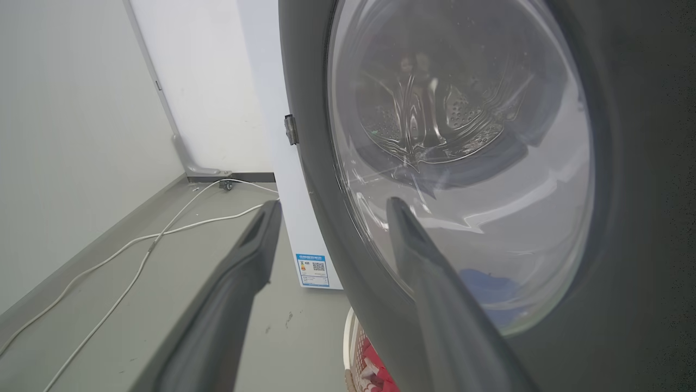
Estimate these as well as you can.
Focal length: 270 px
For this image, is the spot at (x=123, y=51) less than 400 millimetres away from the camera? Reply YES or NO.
NO

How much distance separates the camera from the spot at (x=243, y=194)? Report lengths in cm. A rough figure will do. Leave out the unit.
115

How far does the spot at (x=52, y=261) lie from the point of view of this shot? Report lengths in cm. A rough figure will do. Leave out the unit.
70

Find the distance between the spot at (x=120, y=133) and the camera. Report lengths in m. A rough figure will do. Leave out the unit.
0.90

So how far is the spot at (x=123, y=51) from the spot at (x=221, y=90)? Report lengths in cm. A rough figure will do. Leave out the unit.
34

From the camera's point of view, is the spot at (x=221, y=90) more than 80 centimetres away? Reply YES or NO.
YES

